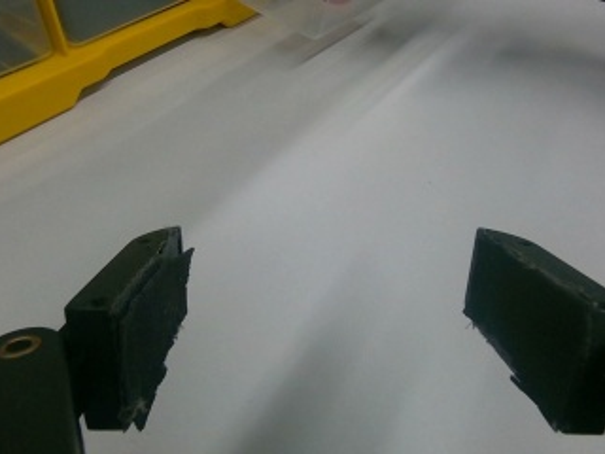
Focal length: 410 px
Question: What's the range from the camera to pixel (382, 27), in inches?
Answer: Looks like 13.8 inches.

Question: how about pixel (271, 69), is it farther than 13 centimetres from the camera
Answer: yes

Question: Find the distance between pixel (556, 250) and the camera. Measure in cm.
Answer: It's about 22.2 centimetres away.

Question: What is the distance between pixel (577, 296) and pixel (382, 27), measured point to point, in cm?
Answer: Roughly 33.5 centimetres in a straight line.

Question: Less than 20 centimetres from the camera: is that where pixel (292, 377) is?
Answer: yes

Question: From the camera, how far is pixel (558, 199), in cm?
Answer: Estimated at 24.7 centimetres.

